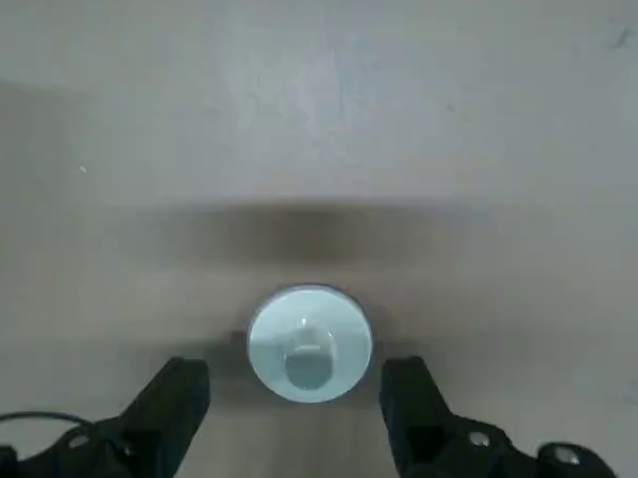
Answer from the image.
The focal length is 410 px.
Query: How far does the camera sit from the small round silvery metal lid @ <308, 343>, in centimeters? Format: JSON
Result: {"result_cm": 19.1}
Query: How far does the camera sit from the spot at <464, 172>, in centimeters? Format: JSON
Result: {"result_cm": 18.9}
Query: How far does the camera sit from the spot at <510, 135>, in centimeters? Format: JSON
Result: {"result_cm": 18.6}
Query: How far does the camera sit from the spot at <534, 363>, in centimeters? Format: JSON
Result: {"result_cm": 20.5}
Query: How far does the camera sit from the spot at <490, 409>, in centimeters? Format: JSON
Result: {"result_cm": 20.9}
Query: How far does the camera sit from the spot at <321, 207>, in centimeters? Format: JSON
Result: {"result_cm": 19.1}
